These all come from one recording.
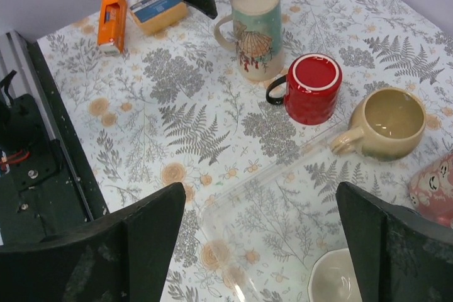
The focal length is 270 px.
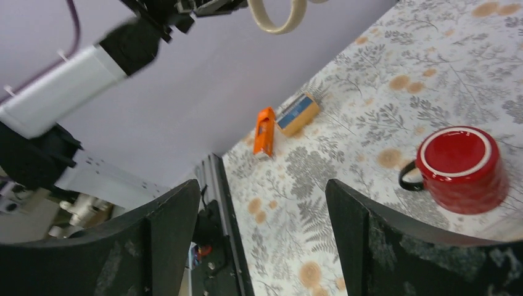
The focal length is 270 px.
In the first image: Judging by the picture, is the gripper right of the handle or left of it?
left

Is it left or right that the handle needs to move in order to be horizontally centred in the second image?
left

